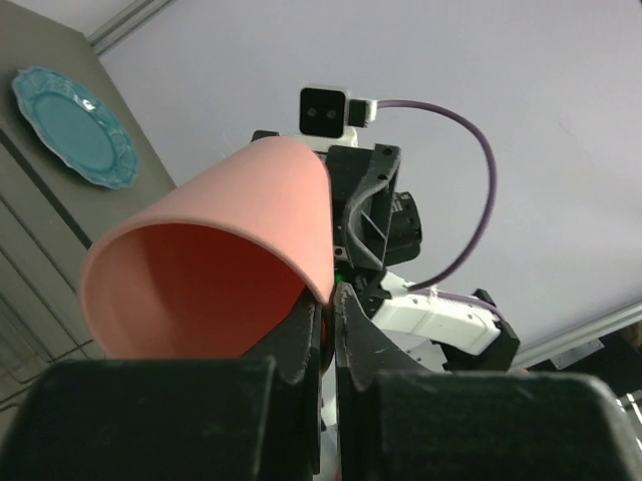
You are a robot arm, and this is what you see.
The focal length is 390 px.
Say the depth of pixel <584, 192>. (Unit: mm) Answer in JSON.
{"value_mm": 766}
Say the depth of pixel <130, 334>. (Unit: mm) Answer in JSON.
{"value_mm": 138}
Say the depth of pixel <191, 286>. (Unit: mm) Answer in JSON.
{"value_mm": 168}
Say the depth of pixel <249, 371>. (Unit: mm) Answer in JSON.
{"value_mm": 34}
